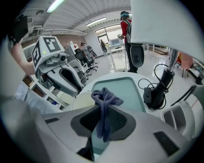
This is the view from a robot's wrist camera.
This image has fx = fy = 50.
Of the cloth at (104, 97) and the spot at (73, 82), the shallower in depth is the cloth at (104, 97).
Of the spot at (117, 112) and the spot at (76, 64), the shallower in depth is the spot at (117, 112).
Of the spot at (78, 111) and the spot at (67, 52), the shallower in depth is the spot at (78, 111).
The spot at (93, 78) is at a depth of 1674 millimetres.
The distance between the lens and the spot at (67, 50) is 1645 millimetres.
